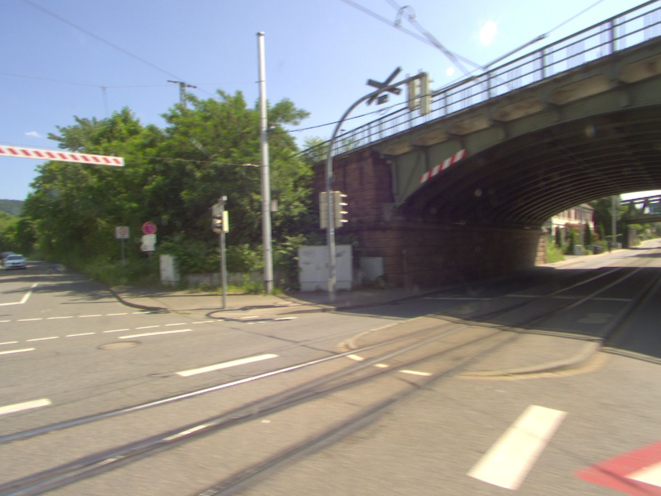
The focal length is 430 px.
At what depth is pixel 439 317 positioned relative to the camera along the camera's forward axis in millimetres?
9353

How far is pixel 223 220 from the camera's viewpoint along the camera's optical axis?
510 inches

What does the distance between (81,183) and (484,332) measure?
118 ft

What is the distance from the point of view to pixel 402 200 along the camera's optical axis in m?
18.0

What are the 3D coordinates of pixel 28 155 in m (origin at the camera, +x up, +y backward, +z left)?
(2.36, -11.19, 8.04)

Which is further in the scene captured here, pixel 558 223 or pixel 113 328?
pixel 558 223

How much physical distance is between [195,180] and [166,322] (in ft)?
37.2

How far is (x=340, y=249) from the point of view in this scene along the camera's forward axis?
663 inches

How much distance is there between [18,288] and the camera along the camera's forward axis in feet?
65.8

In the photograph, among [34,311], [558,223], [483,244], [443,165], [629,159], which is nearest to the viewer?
[34,311]

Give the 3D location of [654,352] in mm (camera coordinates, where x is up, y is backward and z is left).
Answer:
(-1482, -6424, -4793)

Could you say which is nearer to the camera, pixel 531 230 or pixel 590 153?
pixel 590 153

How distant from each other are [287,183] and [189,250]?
252 inches

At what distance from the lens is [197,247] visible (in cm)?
1735

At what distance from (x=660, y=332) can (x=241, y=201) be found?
50.1ft

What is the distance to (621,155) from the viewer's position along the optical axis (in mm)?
17964

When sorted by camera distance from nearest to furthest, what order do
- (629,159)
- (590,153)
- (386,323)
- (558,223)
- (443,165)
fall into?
(386,323) → (443,165) → (590,153) → (629,159) → (558,223)

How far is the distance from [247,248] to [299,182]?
3.97 m

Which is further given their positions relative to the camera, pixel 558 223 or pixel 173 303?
pixel 558 223

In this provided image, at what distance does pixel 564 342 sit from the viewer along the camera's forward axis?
6513mm

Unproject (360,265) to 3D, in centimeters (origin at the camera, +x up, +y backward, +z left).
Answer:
(-75, -1919, -131)

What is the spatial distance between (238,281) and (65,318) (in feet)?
22.5

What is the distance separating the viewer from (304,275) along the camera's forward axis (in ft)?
55.3
